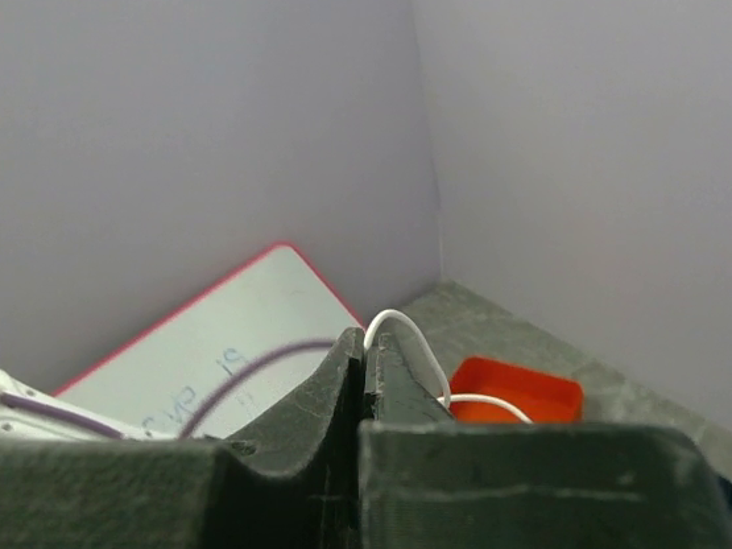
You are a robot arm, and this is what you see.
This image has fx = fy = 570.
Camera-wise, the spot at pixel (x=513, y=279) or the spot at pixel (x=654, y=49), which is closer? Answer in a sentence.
Pretty sure it's the spot at pixel (x=654, y=49).

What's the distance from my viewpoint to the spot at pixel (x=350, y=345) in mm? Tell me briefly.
Roughly 134 mm from the viewpoint.

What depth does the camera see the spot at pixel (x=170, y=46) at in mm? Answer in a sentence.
It's roughly 726 mm from the lens.

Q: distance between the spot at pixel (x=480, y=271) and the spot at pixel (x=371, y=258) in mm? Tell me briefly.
approx 209 mm

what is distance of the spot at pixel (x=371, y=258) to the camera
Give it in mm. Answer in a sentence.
I'd estimate 1054 mm.

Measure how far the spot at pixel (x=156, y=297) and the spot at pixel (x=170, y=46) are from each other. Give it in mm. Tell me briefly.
Looks like 341 mm.

